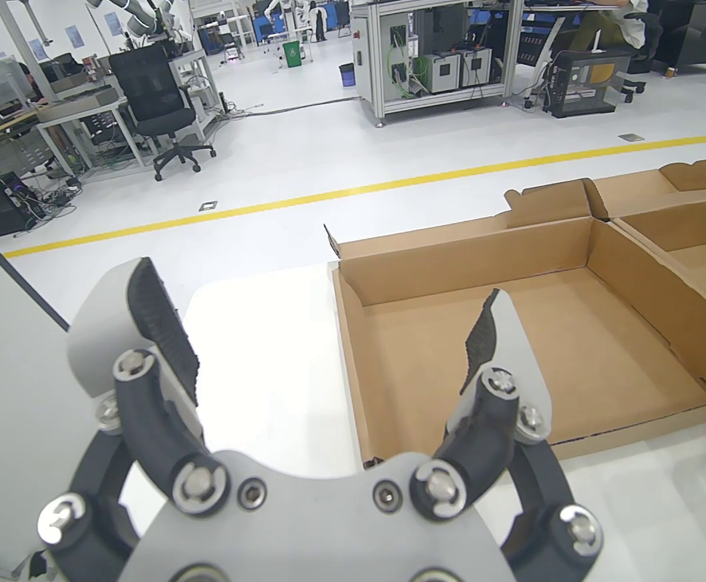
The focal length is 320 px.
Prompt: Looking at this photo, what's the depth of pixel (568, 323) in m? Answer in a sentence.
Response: The estimated depth of pixel (568, 323) from the camera is 0.36 meters.

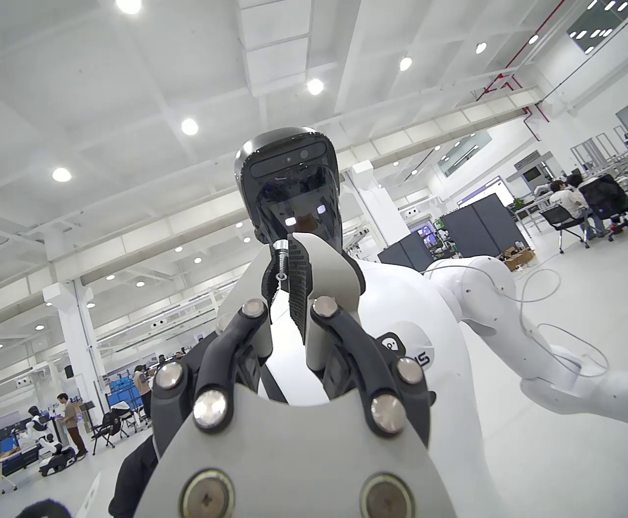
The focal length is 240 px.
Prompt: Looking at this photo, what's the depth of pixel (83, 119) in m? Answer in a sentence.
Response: The estimated depth of pixel (83, 119) from the camera is 2.75 meters.

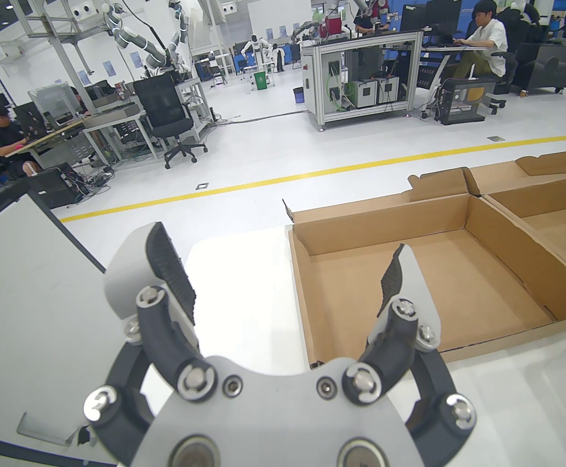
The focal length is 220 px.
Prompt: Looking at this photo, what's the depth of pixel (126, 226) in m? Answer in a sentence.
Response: The estimated depth of pixel (126, 226) from the camera is 2.01 meters.

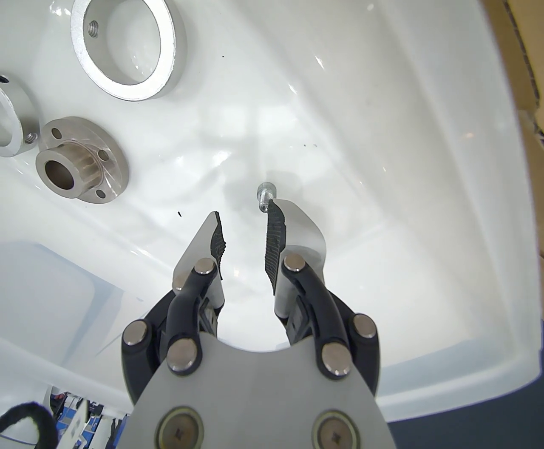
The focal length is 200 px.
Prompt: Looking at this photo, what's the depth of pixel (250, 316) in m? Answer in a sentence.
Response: The estimated depth of pixel (250, 316) from the camera is 0.23 meters.

